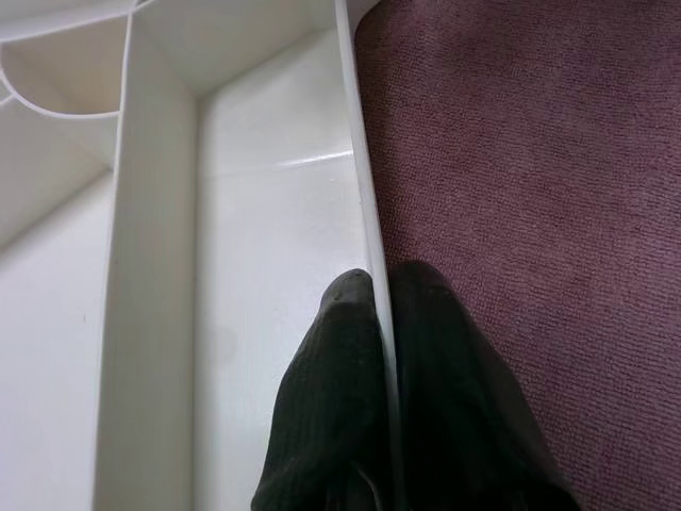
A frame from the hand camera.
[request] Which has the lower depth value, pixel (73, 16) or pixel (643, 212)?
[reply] Pixel (643, 212)
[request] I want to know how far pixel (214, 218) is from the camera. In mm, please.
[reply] Approx. 154 mm
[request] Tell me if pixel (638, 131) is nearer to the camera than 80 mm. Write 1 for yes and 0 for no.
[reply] 0
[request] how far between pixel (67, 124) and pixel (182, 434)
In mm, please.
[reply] Approx. 113 mm
